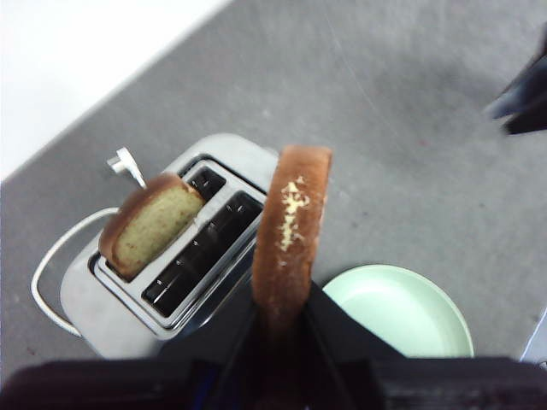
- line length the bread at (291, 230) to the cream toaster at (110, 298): 32.3 centimetres
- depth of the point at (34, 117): 66.1 centimetres
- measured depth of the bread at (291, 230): 9.7 centimetres
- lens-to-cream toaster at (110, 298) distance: 36.4 centimetres
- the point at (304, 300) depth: 10.4 centimetres
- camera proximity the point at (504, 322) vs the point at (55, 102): the point at (504, 322)
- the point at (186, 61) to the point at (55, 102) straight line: 24.9 centimetres
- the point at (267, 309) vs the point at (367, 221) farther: the point at (367, 221)
